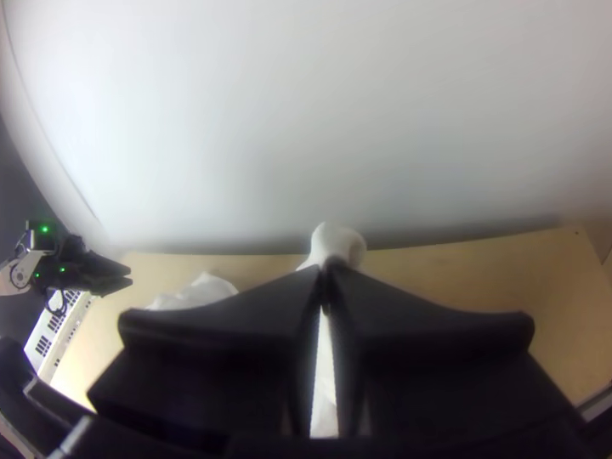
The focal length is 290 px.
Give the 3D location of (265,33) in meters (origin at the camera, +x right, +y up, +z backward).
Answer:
(-0.073, 0.317, -0.397)

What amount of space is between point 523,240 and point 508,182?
13.9cm

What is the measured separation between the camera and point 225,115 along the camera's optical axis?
1.742ft

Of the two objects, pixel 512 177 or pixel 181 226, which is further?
pixel 181 226

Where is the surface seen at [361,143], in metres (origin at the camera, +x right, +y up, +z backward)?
(0.101, 0.156, -0.509)

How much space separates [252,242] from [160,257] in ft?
0.87

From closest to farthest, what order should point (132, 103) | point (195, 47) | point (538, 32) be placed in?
point (538, 32) → point (195, 47) → point (132, 103)

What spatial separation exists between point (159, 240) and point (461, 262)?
92.3 centimetres

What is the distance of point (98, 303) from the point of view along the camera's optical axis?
0.67m

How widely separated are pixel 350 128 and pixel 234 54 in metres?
0.25

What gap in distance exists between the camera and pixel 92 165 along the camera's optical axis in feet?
2.52

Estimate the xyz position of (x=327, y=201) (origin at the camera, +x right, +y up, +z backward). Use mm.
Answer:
(47, 61, -628)

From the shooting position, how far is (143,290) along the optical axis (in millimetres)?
658

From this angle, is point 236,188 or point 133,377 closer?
point 133,377

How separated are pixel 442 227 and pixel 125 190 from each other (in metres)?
0.91

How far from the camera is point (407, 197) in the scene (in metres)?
0.57

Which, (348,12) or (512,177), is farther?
(512,177)

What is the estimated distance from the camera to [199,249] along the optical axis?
35.49 inches

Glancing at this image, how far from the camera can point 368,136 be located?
19.49 inches

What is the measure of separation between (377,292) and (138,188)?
884 mm

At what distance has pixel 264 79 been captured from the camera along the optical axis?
46.0 cm

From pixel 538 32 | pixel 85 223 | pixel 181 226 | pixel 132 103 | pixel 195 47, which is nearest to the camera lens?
pixel 538 32

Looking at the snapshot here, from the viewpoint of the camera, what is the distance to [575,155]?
389 mm
